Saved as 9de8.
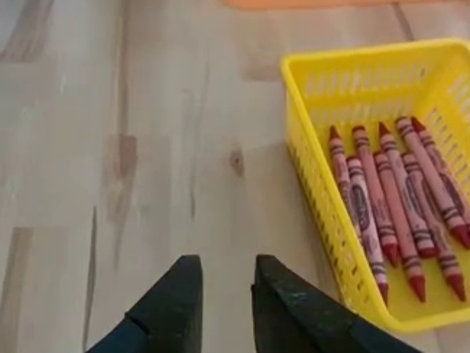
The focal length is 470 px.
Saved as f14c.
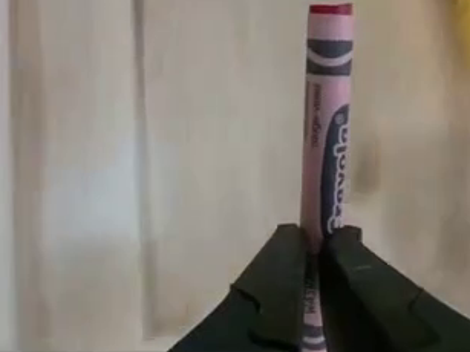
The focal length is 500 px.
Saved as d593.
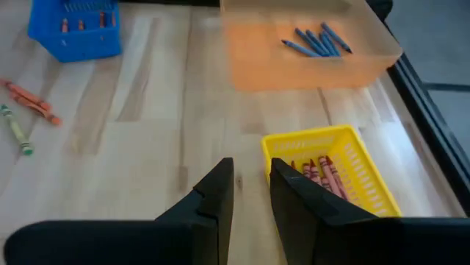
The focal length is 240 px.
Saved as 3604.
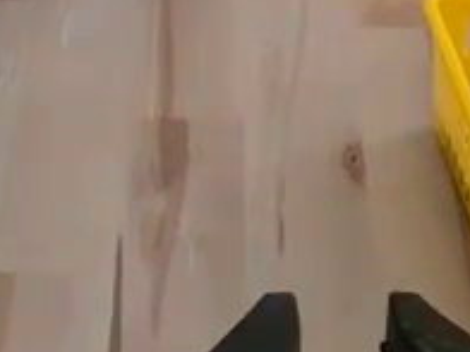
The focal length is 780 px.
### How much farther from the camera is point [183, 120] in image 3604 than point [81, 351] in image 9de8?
8.3 centimeters

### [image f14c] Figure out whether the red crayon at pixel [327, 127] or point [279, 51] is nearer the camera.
the red crayon at pixel [327, 127]

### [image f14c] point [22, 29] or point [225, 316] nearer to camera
point [225, 316]

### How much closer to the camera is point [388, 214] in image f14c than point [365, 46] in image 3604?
13.1 centimeters

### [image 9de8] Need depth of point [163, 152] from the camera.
~28.6 centimeters

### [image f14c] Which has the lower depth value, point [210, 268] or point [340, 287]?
point [340, 287]

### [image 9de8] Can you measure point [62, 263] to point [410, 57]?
~22.4 centimeters

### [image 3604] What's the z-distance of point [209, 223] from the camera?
~27.2 centimeters

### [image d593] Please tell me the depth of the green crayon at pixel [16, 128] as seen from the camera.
~29.4 centimeters

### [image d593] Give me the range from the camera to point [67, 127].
~30.5 centimeters

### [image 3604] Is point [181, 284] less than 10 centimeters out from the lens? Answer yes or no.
no

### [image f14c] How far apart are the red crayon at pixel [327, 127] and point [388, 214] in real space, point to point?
~10.5 centimeters

